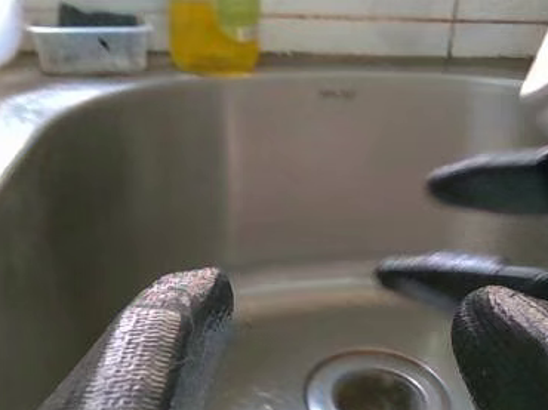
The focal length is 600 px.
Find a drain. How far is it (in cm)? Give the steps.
Position in the image: (366, 392)
Edge pixels: (307, 401), (448, 401)
Apparent size = 448 - 307 = 141 px
Real size: about 10.3 cm
Depth = focal length * real size / apparent size = 600 * 10.3 / 141 = 43.8 cm
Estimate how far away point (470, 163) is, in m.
0.250
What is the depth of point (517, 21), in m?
0.539
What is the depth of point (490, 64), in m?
0.523
